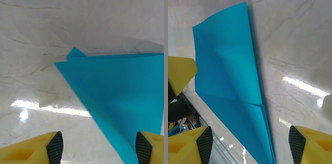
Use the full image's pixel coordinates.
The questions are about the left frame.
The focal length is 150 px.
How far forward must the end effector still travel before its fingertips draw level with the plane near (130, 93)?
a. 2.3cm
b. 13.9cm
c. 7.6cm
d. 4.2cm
d
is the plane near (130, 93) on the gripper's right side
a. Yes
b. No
a
